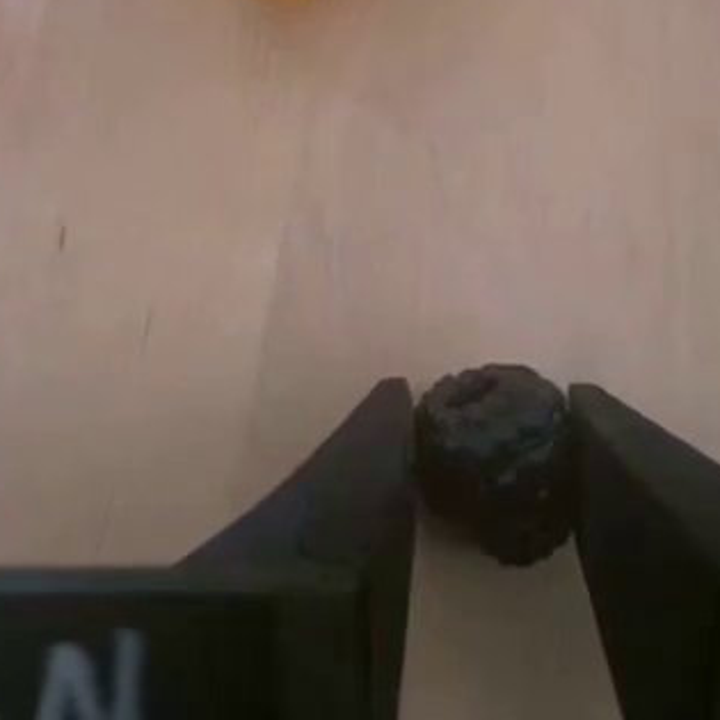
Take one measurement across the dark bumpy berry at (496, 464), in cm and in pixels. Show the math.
True size ~ 2.5 cm
Opposite edges: (496, 366), (496, 556)
Size in the image = 556 - 366 = 190 px
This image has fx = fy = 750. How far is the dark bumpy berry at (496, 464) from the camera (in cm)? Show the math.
Depth = focal length * true size / size in the image = 750 * 2.5 / 190 = 9.9 cm
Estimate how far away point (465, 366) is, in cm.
11.7
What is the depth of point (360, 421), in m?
0.09
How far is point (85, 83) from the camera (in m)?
0.12
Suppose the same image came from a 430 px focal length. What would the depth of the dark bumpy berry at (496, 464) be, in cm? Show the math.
Depth = focal length * true size / size in the image = 430 * 2.5 / 190 = 5.7 cm
